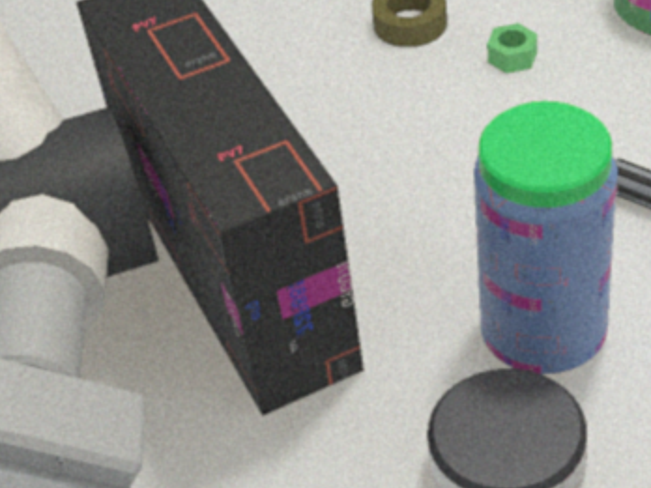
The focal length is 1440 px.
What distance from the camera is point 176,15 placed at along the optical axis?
0.828 meters

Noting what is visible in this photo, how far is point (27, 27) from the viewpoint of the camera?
1088mm

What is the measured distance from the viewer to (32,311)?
72.7 centimetres

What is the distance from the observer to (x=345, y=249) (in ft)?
2.470

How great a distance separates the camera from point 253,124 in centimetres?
75.7

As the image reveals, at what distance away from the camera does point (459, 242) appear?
890 mm

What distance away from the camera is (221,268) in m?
0.740
